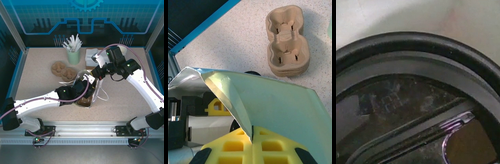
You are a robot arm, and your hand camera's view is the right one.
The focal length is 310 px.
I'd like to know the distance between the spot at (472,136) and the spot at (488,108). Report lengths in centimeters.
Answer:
approximately 1.0 cm
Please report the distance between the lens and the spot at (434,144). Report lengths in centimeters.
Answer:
approximately 8.7 cm
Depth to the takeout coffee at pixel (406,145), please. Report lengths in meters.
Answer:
approximately 0.086 m
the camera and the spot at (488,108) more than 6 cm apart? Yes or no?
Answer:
yes
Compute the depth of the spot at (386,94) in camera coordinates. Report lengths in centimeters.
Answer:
approximately 8.8 cm
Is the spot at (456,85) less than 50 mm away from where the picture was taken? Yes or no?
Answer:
no
